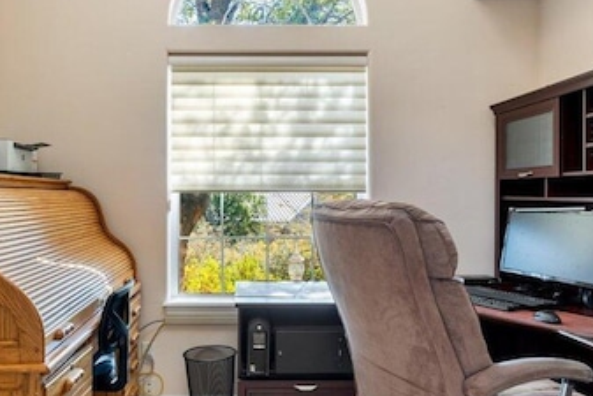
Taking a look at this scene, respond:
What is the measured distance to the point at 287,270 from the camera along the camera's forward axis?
3.26 m

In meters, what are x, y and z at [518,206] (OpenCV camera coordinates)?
(1.32, 0.06, 3.15)

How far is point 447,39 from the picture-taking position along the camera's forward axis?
3.28 meters

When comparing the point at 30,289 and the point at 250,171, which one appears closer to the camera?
the point at 30,289

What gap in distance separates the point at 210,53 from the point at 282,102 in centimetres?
55

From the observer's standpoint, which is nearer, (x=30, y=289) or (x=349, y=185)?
(x=30, y=289)

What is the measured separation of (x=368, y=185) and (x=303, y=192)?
0.42 m

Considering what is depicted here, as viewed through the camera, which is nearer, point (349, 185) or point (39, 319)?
point (39, 319)

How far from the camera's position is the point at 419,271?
1.53 meters

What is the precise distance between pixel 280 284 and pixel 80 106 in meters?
1.68

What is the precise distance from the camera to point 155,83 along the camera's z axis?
3032 millimetres

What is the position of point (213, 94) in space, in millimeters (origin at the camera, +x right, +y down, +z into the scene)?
(-542, -664, 3106)

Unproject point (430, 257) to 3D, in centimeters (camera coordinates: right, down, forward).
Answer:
(39, 18, 154)

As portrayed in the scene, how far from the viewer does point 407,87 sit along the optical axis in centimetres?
325

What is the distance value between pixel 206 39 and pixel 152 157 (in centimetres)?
82

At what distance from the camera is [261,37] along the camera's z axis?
309 cm

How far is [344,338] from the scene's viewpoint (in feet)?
8.24

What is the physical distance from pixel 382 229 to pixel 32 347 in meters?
1.12

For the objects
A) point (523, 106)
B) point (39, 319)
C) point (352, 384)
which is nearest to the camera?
point (39, 319)

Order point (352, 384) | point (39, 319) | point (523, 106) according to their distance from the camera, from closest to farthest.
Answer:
1. point (39, 319)
2. point (352, 384)
3. point (523, 106)

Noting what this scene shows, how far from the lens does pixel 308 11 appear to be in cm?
333

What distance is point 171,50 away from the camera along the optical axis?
3032 mm

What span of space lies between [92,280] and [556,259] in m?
2.28
